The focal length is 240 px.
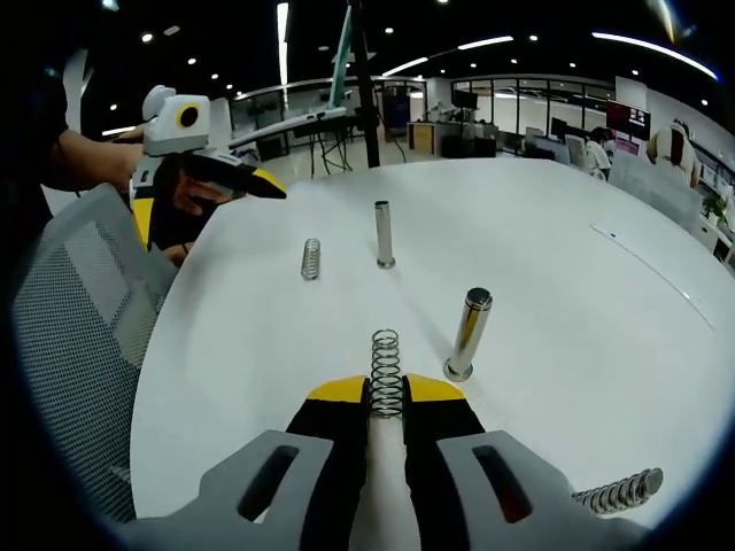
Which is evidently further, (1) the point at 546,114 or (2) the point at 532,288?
(1) the point at 546,114

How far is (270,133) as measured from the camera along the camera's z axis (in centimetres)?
41.5

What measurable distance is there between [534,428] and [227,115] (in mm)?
6290

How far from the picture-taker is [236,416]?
0.337ft

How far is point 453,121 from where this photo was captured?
428.3 centimetres

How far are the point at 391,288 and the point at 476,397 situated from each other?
105 millimetres

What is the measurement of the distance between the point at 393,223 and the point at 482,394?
0.221m

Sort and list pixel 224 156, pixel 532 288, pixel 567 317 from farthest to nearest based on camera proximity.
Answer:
pixel 224 156 → pixel 532 288 → pixel 567 317

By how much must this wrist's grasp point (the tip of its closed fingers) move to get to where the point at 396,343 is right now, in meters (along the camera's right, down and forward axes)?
(0.008, -0.016, 0.020)

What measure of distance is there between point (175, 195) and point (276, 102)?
591.5cm

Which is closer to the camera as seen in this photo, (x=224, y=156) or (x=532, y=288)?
(x=532, y=288)

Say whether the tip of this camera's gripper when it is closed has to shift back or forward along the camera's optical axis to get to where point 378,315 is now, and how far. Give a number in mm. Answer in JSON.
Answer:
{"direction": "forward", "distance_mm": 42}

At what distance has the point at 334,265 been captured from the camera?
22.1 cm

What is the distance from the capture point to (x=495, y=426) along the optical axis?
9.3 cm

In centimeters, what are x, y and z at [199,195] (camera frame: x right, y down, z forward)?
(-21.8, -9.2, 22.9)

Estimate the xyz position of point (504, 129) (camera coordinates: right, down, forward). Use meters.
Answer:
(2.992, -3.321, 4.430)

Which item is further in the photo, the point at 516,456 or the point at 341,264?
the point at 341,264

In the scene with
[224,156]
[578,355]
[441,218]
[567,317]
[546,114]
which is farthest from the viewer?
[546,114]

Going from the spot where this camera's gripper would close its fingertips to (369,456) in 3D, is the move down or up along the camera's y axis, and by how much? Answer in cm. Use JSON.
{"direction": "down", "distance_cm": 2.5}

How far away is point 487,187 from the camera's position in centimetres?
40.6

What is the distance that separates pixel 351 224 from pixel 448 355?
20.6 cm

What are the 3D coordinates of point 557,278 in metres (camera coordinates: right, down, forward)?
(0.167, 0.007, 0.181)

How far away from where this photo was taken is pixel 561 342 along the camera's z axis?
0.126 m

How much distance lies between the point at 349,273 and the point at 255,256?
0.396ft

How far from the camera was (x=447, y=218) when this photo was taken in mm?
292

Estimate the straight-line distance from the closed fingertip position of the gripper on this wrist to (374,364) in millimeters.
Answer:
12

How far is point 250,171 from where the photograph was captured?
223 millimetres
